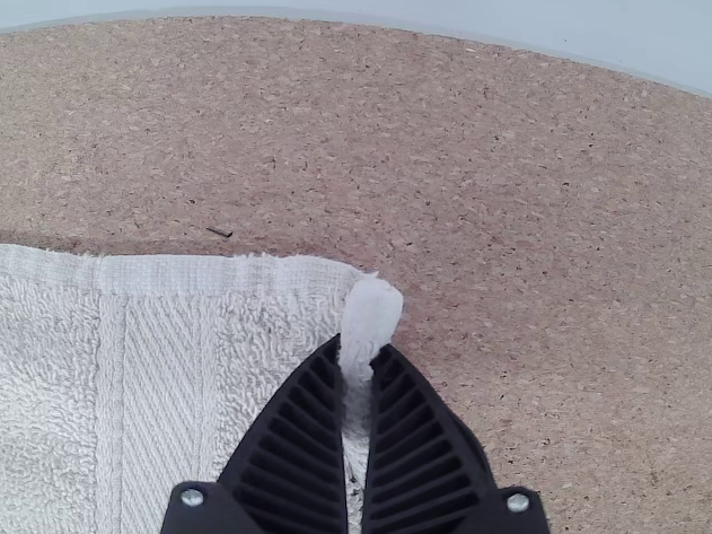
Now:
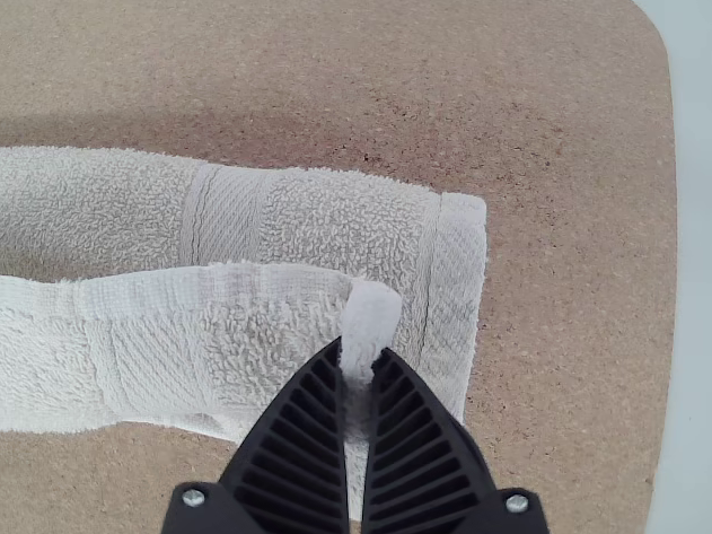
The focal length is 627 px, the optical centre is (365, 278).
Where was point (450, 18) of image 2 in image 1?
[553, 299]
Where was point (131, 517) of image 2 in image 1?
out of view
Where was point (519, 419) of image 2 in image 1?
out of view
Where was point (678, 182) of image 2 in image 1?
out of view
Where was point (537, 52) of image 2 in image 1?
[698, 346]
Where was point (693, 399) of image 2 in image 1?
out of view
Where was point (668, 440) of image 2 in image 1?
out of view
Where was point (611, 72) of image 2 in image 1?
out of view
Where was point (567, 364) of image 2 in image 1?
out of view
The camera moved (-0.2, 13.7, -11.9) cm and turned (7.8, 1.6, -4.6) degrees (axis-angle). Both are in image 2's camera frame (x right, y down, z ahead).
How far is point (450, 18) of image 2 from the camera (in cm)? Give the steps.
In image 1: (553, 299)
Lens distortion: too large to triangulate
Estimated depth: about 24.5 cm
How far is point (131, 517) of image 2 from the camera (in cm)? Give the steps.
In image 1: out of view, so can't triangulate
Estimated depth: about 19.0 cm
